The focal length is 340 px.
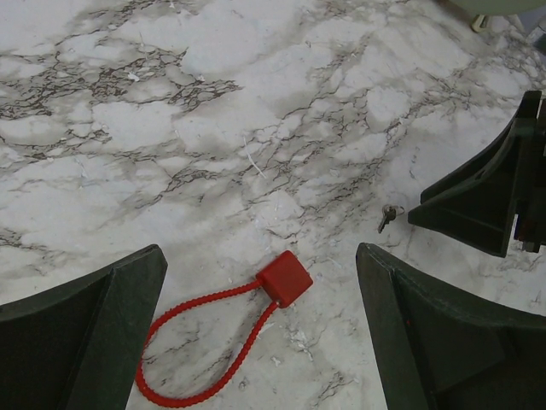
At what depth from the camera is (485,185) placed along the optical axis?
0.243 m

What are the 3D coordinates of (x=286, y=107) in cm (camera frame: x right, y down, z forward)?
(1.0, -9.7, 31.8)

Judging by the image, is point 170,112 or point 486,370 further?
point 170,112

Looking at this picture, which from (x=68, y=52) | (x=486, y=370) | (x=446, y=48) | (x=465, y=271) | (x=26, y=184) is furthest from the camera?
(x=446, y=48)

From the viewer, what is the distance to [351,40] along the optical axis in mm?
380

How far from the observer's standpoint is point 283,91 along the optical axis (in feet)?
1.056

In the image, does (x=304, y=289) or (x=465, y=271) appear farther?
(x=465, y=271)

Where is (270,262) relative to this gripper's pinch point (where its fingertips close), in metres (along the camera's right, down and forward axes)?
(0.002, 0.024, 0.120)

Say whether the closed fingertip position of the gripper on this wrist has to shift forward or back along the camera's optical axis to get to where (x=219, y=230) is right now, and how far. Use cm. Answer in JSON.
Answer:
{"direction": "forward", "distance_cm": 11.2}

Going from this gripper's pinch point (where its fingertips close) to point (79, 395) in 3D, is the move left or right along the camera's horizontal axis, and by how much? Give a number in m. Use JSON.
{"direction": "left", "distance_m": 0.043}

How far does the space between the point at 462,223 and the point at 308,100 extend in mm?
180

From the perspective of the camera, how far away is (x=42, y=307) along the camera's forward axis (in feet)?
0.252

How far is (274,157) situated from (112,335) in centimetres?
22.0

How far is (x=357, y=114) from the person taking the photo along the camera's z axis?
0.353m

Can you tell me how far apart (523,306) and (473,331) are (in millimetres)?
404

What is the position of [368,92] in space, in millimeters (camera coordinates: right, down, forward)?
(102, -129, 368)

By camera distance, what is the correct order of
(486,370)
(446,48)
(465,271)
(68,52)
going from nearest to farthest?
1. (486,370)
2. (68,52)
3. (465,271)
4. (446,48)

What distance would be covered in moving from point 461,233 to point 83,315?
0.903 feet

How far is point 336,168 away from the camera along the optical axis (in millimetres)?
322

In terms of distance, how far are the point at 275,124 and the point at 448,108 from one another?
0.249 meters

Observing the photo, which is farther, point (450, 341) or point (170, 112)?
point (170, 112)

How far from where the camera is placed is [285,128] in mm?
311

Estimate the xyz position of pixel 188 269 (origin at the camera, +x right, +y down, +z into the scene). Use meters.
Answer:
(-0.064, 0.044, 0.244)

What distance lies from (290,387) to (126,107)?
24.8 cm

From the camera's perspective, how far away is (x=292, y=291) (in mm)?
250

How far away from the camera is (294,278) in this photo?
0.254m

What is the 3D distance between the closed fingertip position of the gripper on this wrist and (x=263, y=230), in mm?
126
